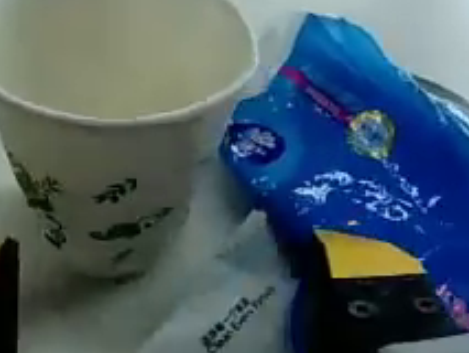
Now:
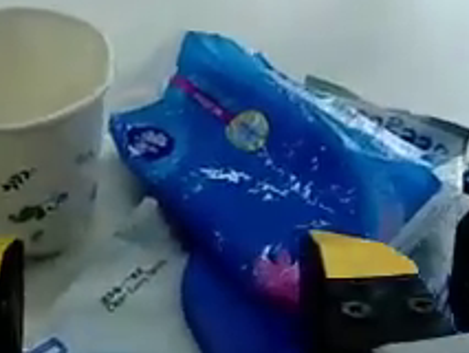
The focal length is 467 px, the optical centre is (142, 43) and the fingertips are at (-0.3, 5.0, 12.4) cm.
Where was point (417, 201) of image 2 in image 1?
out of view
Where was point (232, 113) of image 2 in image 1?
[352, 112]
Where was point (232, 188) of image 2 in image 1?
[352, 201]
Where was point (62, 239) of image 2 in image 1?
[149, 259]
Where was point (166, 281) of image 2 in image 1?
[272, 313]
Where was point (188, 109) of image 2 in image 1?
[298, 104]
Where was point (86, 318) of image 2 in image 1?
out of view
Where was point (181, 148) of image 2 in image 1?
[293, 151]
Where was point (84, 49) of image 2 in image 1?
[205, 23]
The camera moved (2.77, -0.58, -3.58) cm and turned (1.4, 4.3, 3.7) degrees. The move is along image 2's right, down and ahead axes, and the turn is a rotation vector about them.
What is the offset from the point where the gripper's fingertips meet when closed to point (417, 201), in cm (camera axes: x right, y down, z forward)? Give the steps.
In image 1: out of view, so can't triangulate
Depth ≈ 13.3 cm
Right of the camera ≈ 9.4 cm
Down from the camera ≈ 5.4 cm
Offset = (right, down, depth) - fingertips = (9.4, 5.4, 13.3) - (-0.3, 5.0, 12.4) = (9.7, 0.4, 0.9) cm
Would closing now pinch that exact spot? no
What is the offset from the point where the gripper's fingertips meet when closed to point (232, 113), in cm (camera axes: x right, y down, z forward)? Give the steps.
In image 1: (352, 112)
Lens distortion: too large to triangulate
Depth ≈ 19.9 cm
Right of the camera = (x - centre x) · depth / focal length = (232 - 142) · 19.9 / 467 = 3.8 cm
Down from the camera = (y - centre y) · depth / focal length = (113 - 43) · 19.9 / 467 = 3.0 cm
Offset = (right, down, depth) - fingertips = (3.8, 3.0, 19.9) - (-0.3, 5.0, 12.4) = (4.1, -2.0, 7.5) cm
Would closing now pinch that exact spot? no
